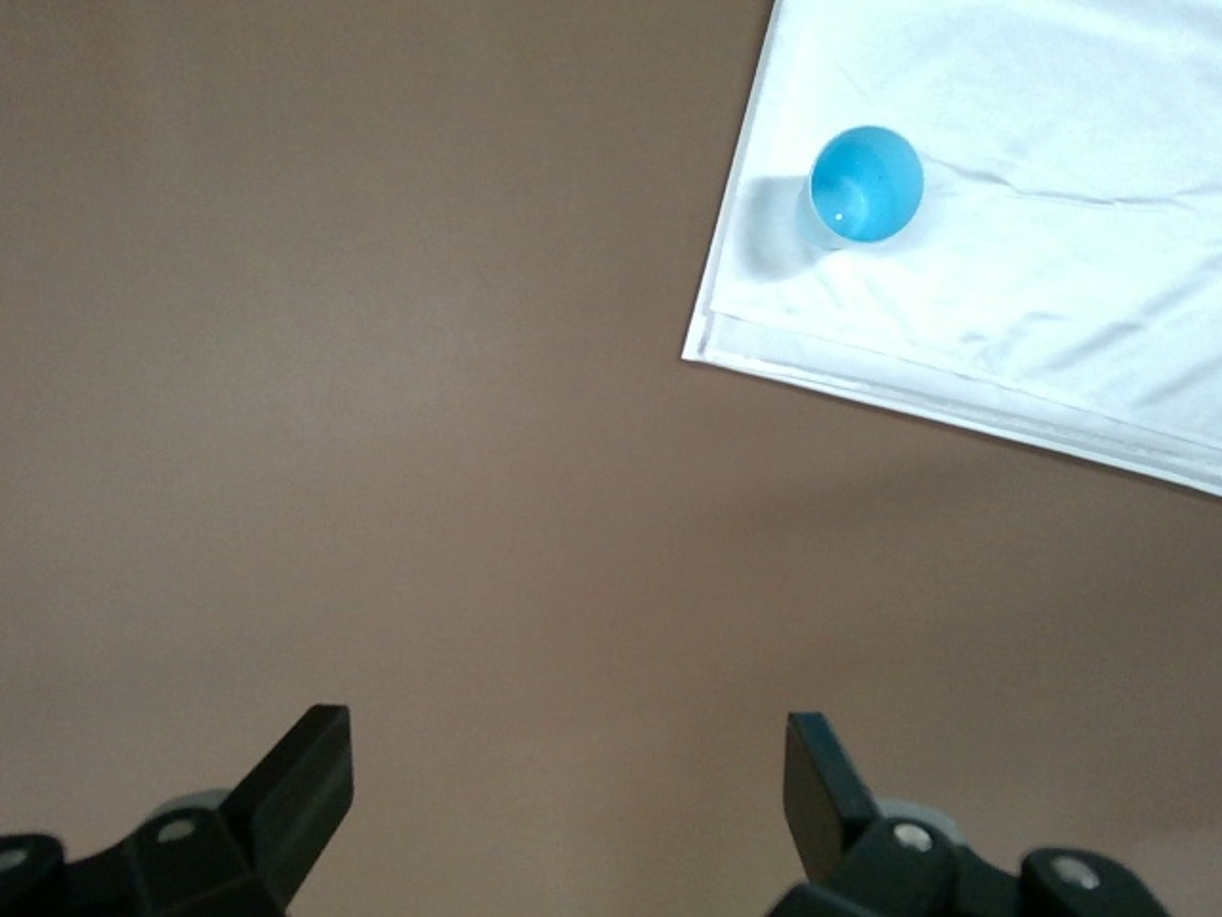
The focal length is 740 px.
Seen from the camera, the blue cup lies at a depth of 511 millimeters.
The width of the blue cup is 73 millimeters.
